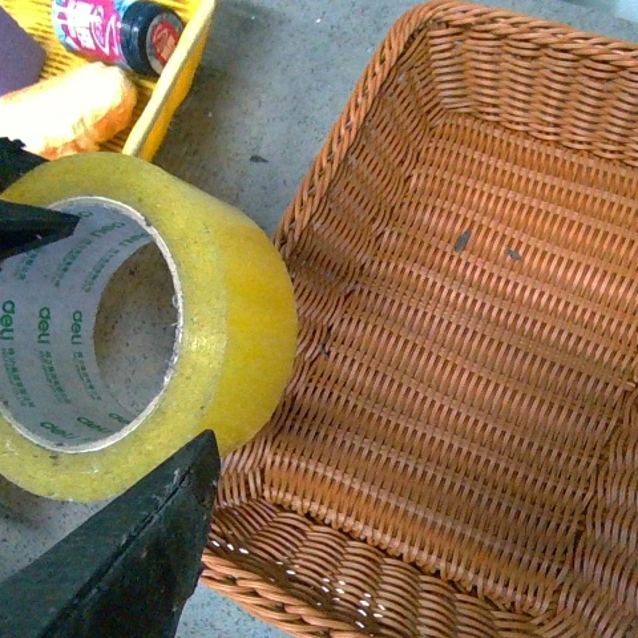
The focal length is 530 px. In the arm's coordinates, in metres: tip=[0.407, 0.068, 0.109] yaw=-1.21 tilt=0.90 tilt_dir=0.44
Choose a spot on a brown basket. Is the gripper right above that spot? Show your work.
Brown basket: pixel (538, 239)
Spot straight below the gripper: (427, 502)
Offset right in the picture: about 0.070 m
Offset up in the picture: about 0.152 m
Picture right, in the arm's axes = (cos(yaw), sin(yaw)) = (cos(-1.21), sin(-1.21)) = (0.353, -0.936)
Picture up, in the arm's axes = (-sin(yaw), cos(yaw)) = (0.936, 0.353)
Move = offset right * picture right + offset up * picture up = 0.070 * (0.353, -0.936) + 0.152 * (0.936, 0.353) = (0.167, -0.012) m
Target = tip + move = (0.407, 0.068) + (0.167, -0.012) = (0.574, 0.056) m
Distance to move = sqrt(0.167^2 + (-0.012)^2) = 0.167 m
Lined up (within 0.02 m)? 0.167 >= 0.02, so no
